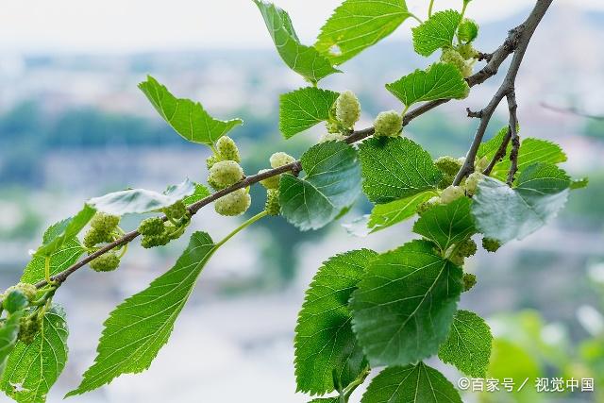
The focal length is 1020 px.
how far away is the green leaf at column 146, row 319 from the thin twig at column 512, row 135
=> 8.1 in.
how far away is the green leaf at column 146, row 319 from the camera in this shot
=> 19.7 in.
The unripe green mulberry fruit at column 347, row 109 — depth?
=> 20.5 in.
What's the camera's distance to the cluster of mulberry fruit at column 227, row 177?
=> 19.7 in.
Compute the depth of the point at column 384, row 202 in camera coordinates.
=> 20.2 in.
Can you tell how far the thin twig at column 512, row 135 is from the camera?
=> 20.4 in.
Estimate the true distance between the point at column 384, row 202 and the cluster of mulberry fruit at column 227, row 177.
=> 3.1 in.
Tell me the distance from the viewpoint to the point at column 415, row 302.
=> 18.5 in.
